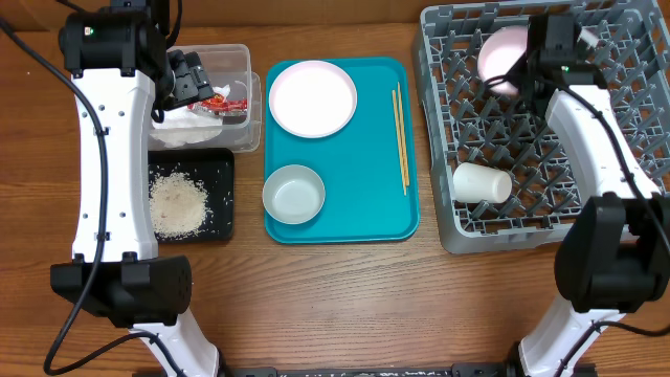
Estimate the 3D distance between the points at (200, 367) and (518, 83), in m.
0.646
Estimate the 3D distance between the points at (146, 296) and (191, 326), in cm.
17.2
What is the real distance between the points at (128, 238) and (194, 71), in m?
0.306
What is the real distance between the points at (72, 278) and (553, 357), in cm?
56.6
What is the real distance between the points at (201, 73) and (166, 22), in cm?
12.0
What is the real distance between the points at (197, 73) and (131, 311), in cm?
32.9
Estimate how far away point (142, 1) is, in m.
0.503
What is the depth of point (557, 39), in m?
0.637
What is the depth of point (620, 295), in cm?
49.1
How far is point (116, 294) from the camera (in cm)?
47.9
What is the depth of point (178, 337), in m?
0.554
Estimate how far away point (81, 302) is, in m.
0.451
